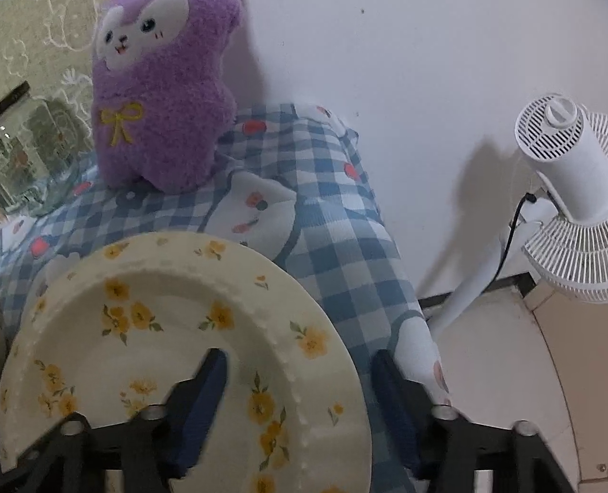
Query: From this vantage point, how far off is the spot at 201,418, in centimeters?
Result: The distance between the lens and the spot at 201,418 is 7.7 cm.
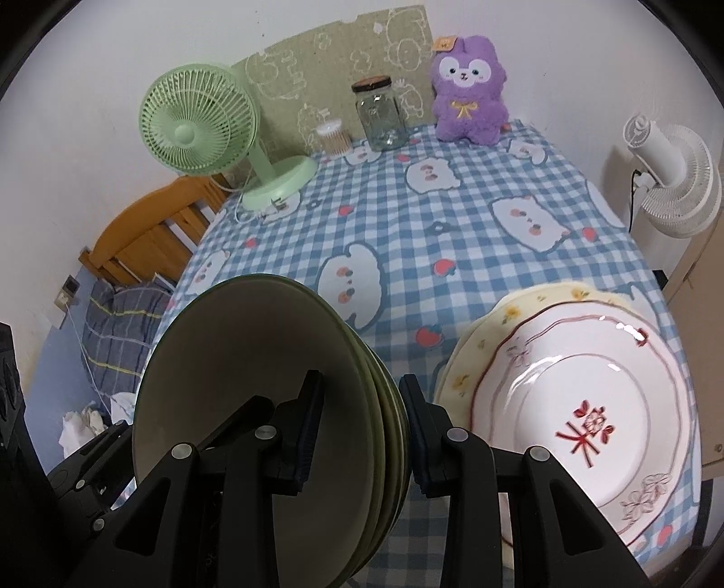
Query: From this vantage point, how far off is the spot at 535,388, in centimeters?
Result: The distance between the lens and the spot at 535,388 is 15.9 cm.
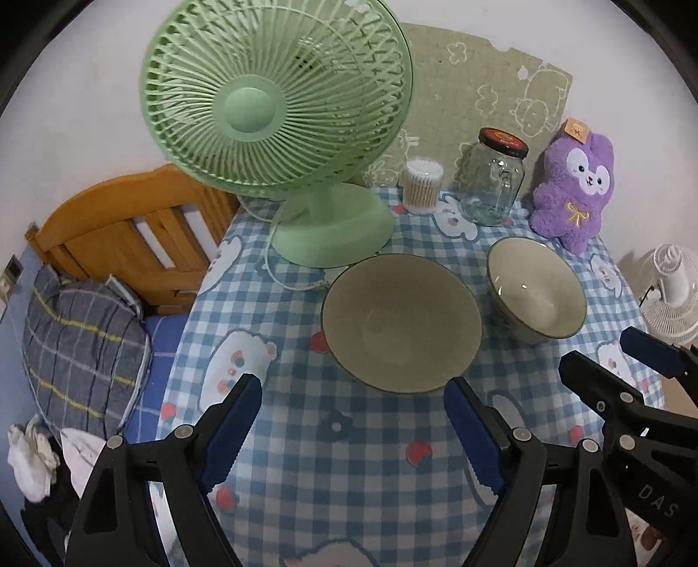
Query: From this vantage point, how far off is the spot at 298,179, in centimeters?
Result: The distance between the lens and the spot at 298,179 is 19.9 cm.
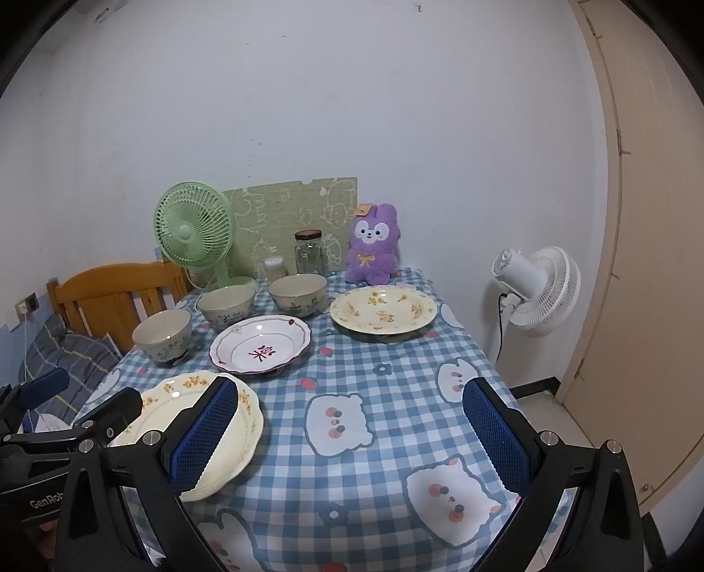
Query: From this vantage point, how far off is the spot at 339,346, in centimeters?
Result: The distance between the lens and the spot at 339,346 is 46.1 cm.
